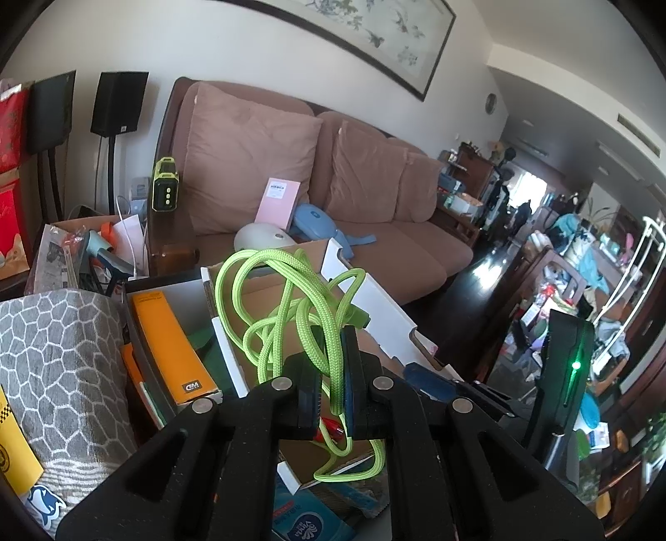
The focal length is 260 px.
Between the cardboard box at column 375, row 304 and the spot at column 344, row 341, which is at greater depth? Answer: My answer is the cardboard box at column 375, row 304.
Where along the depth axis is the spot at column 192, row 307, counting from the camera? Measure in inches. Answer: Close to 11.2 inches.
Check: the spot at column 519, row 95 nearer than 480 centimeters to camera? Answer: Yep.
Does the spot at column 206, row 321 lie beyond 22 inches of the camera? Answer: Nope.
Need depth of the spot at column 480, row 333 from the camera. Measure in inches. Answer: That's 67.0 inches.
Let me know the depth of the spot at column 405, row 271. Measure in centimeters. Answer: Estimated at 106.5 centimeters.
